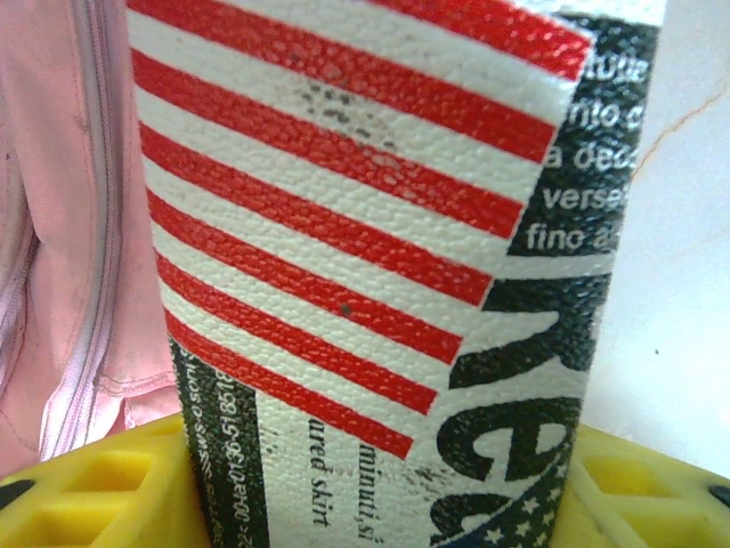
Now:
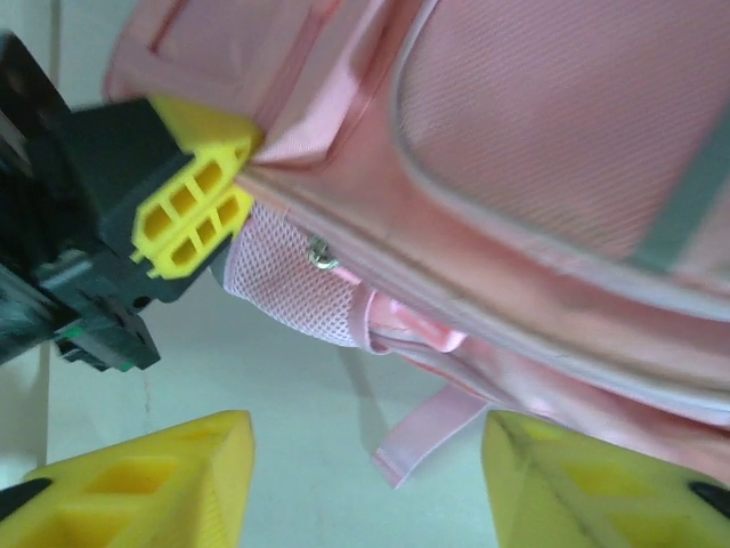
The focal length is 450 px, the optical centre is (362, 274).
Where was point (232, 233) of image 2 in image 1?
out of view
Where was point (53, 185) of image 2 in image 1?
out of view
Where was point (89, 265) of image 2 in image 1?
out of view
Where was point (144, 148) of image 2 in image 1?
out of view
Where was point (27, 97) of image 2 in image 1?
out of view
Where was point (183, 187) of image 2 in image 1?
out of view
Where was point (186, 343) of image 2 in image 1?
out of view
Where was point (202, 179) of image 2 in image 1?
out of view
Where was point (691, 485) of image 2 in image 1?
on the gripper
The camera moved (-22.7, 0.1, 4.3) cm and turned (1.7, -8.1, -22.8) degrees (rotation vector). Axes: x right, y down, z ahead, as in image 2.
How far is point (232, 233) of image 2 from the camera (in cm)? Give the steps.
In image 1: out of view, so can't triangulate
Depth ≈ 18.4 cm
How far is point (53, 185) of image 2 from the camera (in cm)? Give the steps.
In image 1: out of view, so can't triangulate
Depth ≈ 14.2 cm
